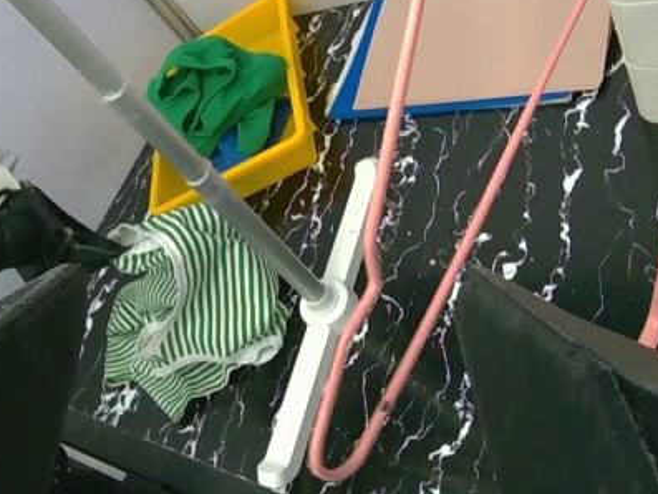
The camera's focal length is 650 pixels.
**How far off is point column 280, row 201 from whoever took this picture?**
844 mm

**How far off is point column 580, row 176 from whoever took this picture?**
646 mm

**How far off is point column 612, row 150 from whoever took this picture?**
643 mm

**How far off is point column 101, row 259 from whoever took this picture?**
652 mm

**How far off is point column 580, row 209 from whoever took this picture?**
627 mm

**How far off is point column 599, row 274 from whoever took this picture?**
587 mm

